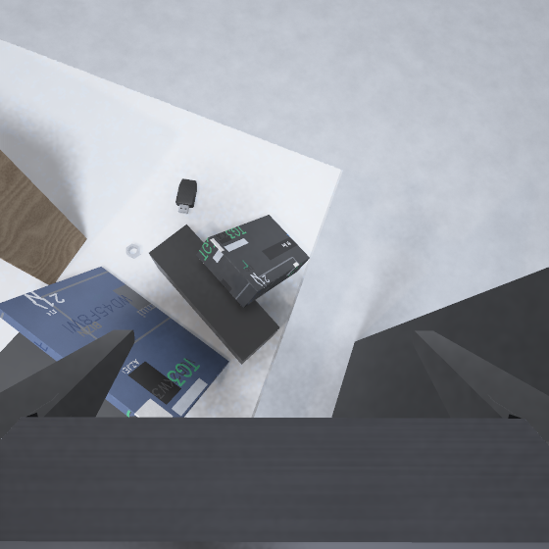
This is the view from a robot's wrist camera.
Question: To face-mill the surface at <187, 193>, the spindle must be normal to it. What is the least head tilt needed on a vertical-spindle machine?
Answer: 0 degrees

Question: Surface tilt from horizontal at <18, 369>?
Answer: 0 degrees

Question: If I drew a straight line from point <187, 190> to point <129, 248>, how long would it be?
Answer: 66mm

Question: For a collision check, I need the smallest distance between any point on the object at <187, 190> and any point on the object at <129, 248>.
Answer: 42mm

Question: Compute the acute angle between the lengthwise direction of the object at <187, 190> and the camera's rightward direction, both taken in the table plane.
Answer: 83 degrees

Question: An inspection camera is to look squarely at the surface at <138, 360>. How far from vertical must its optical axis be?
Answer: 51 degrees

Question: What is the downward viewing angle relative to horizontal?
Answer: 73 degrees

